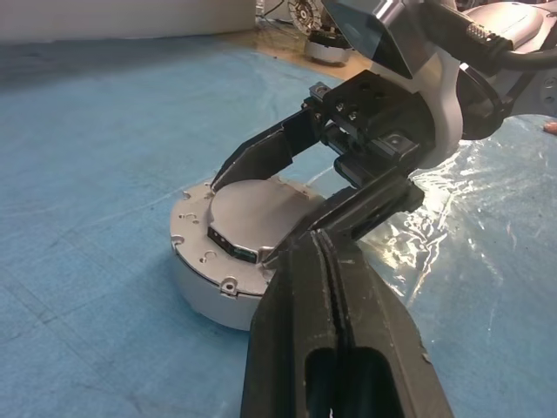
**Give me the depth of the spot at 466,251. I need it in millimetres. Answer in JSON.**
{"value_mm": 252}

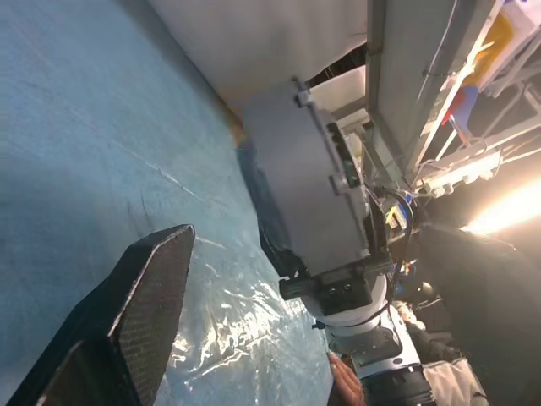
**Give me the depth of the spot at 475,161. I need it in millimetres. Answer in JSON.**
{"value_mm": 1089}

